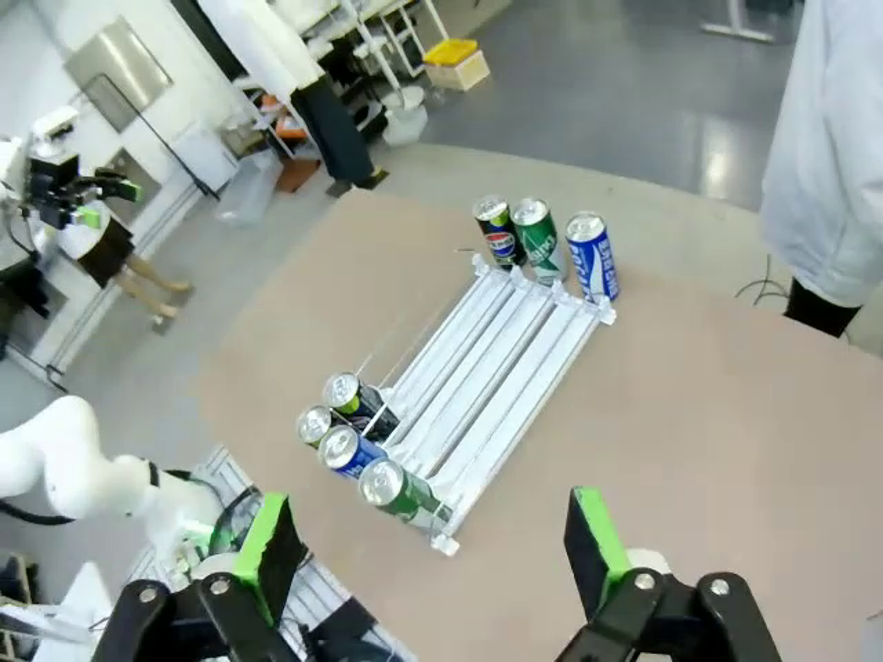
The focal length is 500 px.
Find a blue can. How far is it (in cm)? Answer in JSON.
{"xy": [345, 451], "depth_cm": 53.5}
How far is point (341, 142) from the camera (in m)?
2.37
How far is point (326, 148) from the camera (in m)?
2.38
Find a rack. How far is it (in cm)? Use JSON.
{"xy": [473, 389], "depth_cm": 67.4}
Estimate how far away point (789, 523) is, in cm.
41.9
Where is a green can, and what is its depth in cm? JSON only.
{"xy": [393, 490], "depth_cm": 48.5}
